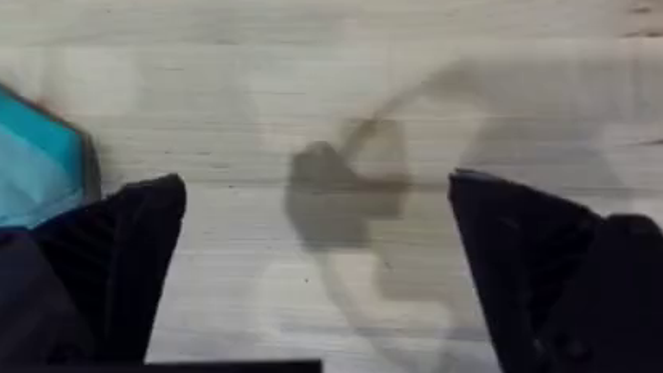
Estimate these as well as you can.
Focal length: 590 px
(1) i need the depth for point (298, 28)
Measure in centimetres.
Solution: 35.5 cm
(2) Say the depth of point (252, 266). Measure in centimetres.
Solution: 37.3 cm
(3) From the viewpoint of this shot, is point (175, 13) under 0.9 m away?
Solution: yep
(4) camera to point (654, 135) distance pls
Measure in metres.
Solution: 0.333 m
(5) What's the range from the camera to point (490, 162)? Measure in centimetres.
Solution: 34.7 cm
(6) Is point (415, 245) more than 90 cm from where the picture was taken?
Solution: nope
